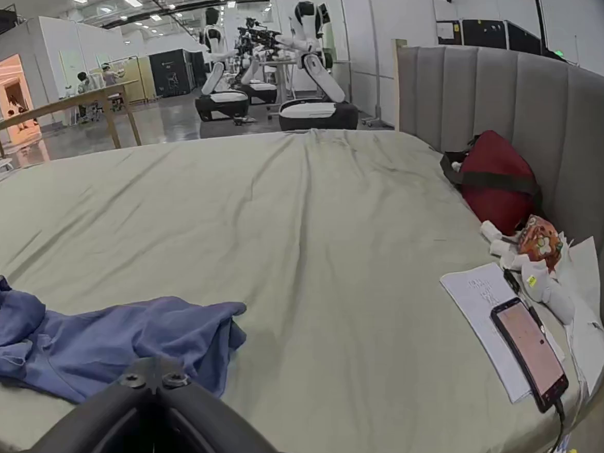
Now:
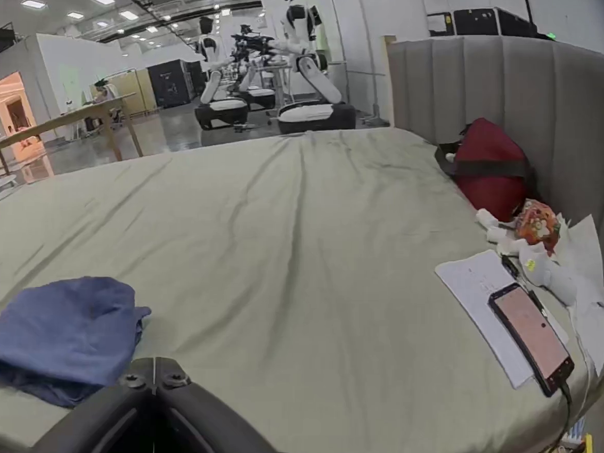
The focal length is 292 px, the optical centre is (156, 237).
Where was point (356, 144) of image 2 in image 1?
[361, 145]
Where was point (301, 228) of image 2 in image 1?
[306, 229]
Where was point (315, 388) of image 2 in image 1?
[321, 396]
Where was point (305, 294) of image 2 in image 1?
[311, 298]
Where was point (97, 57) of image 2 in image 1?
[99, 42]
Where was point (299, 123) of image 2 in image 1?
[300, 120]
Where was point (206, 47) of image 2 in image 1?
[210, 38]
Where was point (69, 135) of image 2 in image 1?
[66, 120]
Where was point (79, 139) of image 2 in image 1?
[76, 124]
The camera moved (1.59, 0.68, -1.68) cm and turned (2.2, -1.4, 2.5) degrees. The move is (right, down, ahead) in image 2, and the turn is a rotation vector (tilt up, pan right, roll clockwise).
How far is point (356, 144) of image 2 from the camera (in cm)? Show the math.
Same point in image 1: (361, 145)
Lens distortion: too large to triangulate
Depth ≈ 77.3 cm
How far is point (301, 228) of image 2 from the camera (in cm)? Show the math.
Same point in image 1: (306, 229)
Lens distortion: too large to triangulate
Depth ≈ 46.8 cm
